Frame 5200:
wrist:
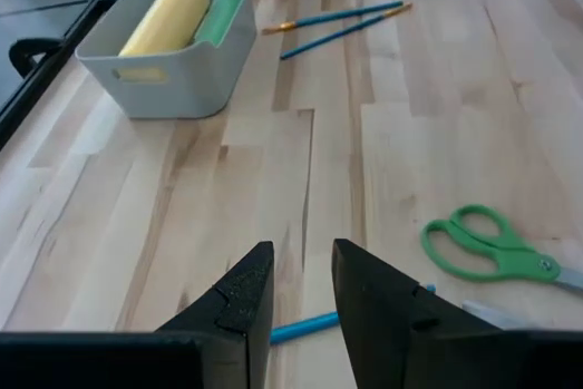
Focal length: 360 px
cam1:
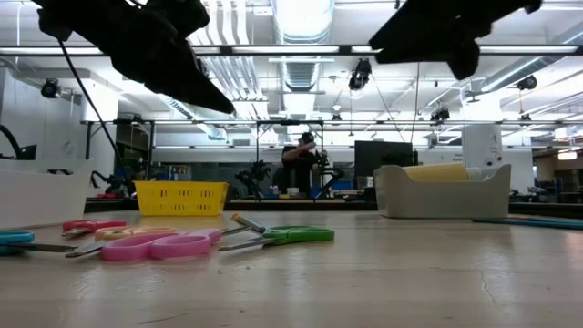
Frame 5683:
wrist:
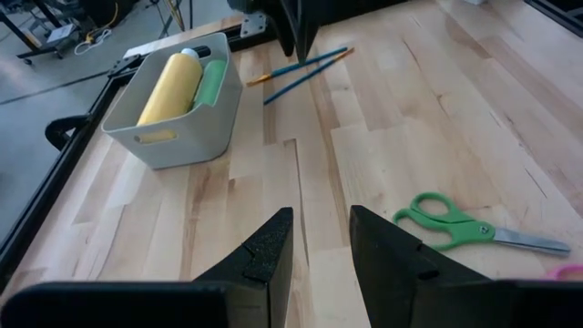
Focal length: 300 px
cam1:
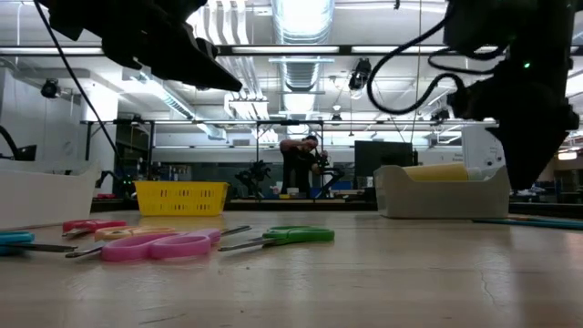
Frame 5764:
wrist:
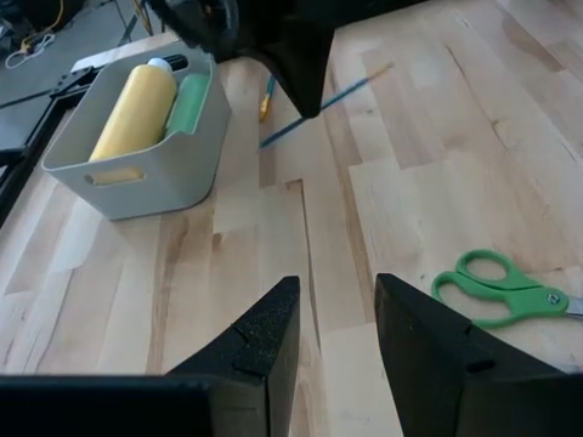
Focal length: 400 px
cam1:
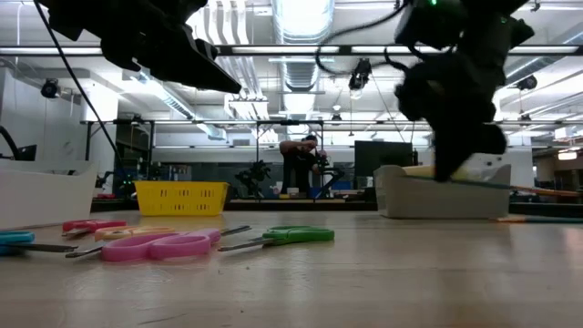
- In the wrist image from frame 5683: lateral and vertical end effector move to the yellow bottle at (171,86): left: 17 cm, up: 2 cm
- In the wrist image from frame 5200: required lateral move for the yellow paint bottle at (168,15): left
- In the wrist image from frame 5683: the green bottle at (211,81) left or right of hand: left
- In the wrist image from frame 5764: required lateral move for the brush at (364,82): right
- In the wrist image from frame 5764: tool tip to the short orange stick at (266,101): 40 cm
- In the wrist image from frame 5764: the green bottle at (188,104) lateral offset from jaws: left: 13 cm
